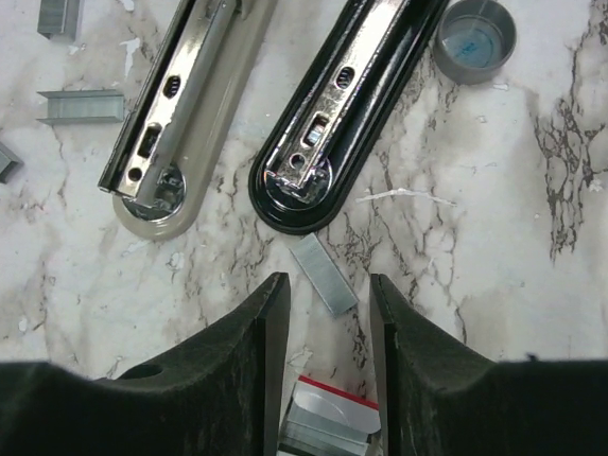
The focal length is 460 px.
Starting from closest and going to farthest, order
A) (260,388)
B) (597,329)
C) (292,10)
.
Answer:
(260,388) → (597,329) → (292,10)

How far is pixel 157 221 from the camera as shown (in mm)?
202

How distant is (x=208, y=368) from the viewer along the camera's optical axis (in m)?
0.076

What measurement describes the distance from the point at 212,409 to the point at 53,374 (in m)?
0.032

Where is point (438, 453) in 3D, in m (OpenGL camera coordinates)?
(0.016, -0.026, -0.052)

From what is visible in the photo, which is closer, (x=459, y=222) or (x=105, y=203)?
(x=459, y=222)

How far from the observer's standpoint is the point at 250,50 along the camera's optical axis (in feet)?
0.666

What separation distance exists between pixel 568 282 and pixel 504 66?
0.098 meters

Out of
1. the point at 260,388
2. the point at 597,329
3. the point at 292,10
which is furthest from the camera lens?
the point at 292,10

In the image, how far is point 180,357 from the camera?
0.274 ft

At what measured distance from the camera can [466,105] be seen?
19.6cm

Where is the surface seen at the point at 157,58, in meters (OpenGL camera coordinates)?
(-0.058, 0.068, -0.189)

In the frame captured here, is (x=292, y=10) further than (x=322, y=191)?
Yes

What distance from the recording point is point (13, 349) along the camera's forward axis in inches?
8.45

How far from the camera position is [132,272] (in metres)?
0.210

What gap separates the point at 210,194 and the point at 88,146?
6.1 centimetres

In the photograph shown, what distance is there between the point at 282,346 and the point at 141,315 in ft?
0.329

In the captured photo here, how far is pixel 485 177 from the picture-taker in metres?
0.193

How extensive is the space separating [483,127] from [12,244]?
21.6 cm

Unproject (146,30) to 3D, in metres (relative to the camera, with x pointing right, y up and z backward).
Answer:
(-0.071, 0.091, -0.217)

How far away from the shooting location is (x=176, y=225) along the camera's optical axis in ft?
0.666

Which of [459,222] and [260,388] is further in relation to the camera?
[459,222]

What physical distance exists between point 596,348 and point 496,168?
87 mm
